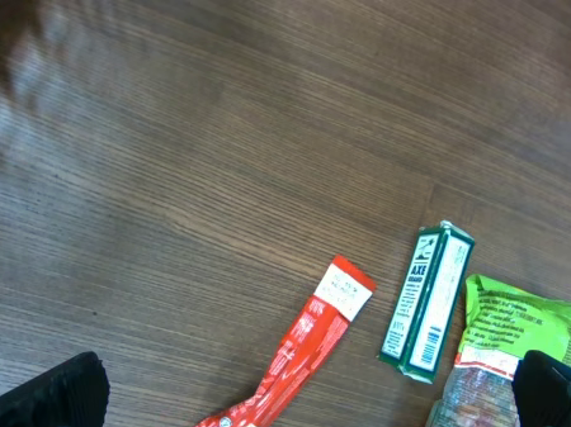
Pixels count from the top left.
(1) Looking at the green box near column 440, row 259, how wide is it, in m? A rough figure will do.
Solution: Approximately 0.04 m.
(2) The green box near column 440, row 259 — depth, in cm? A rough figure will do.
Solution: Around 26 cm.
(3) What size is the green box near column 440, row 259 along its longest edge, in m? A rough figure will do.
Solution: I'd guess 0.10 m.
